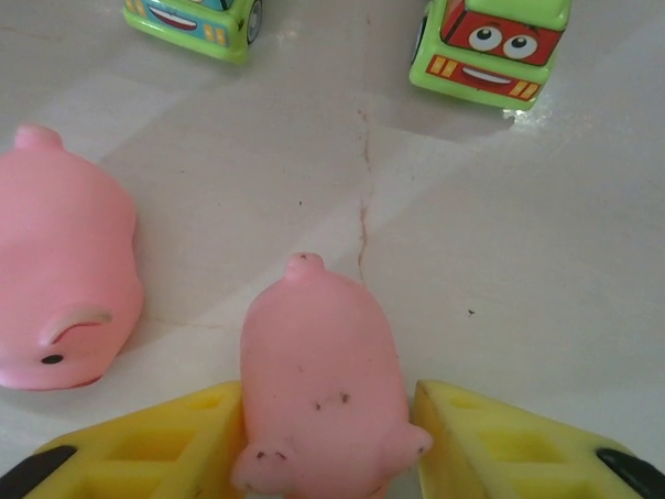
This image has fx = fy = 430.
What's the range from the camera to the spot at <553, 230>?
10.3 cm
Compare the depth of the table near <554, 260> and the pink pig near <322, 382>; which is closer to the camera?
The pink pig
Give the depth of the spot at <278, 170> relative to the camera.
10.2 cm
I want to know how far the spot at <37, 440> is from the camera.
9.3 cm
Verify: the spot at <56, 53> has smaller depth from the camera than the spot at <313, 323>. Yes or no?
No
Along the viewing direction, how far away is the spot at <487, 251>?
10.2 cm
Tell me the distance from the camera to the spot at <478, 356>.
9.9 cm
